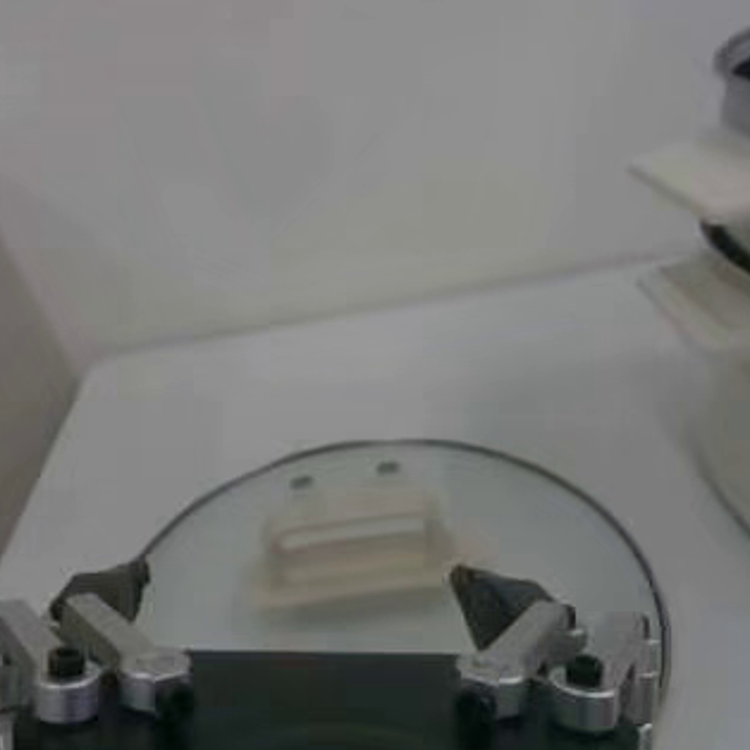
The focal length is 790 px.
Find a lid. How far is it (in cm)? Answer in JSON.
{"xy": [304, 560], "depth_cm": 39.6}
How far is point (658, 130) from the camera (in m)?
0.622
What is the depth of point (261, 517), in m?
0.477
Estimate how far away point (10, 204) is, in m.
0.668
